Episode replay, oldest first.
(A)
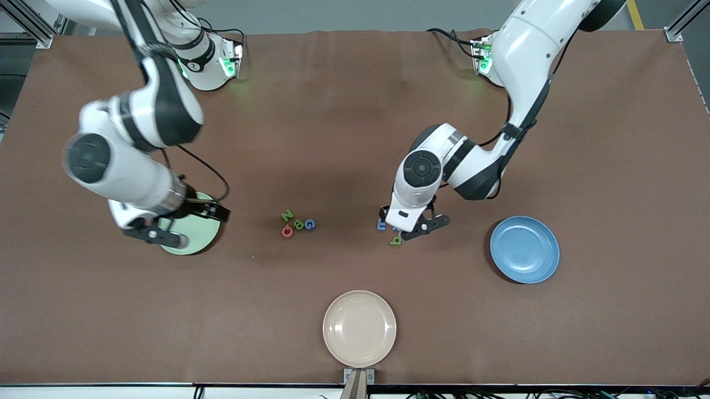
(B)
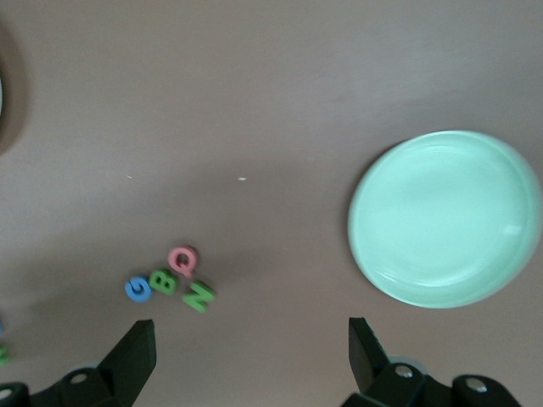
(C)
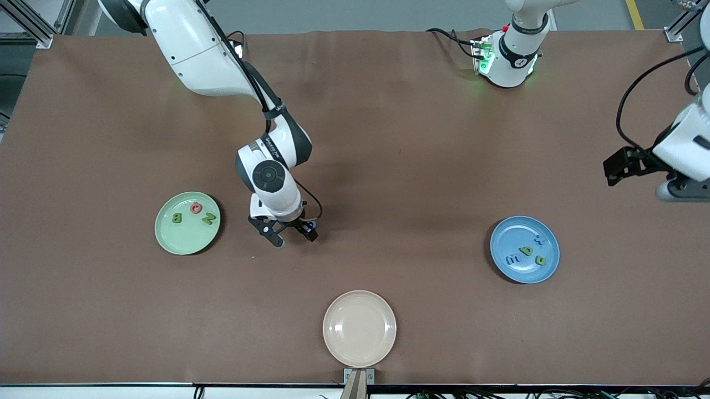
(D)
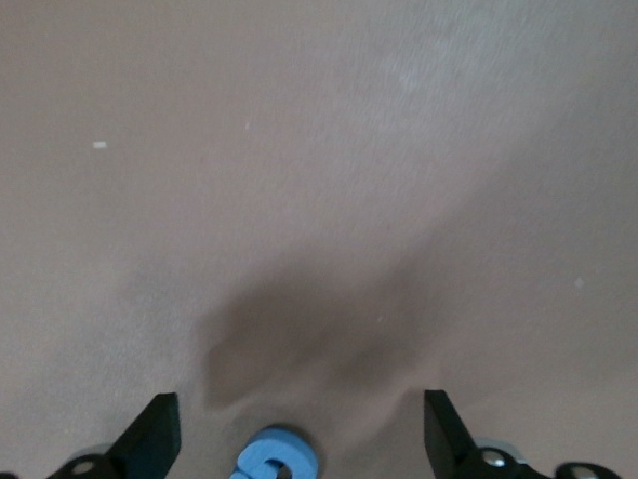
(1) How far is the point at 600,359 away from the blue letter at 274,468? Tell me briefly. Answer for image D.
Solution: Just about 12.8 cm.
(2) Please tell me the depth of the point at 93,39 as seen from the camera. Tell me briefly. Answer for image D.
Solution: It's 15.5 cm away.
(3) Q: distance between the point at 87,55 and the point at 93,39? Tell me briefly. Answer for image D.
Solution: 0.6 cm or so.
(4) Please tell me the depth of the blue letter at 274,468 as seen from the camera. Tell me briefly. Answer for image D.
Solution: Its depth is about 15.6 cm.
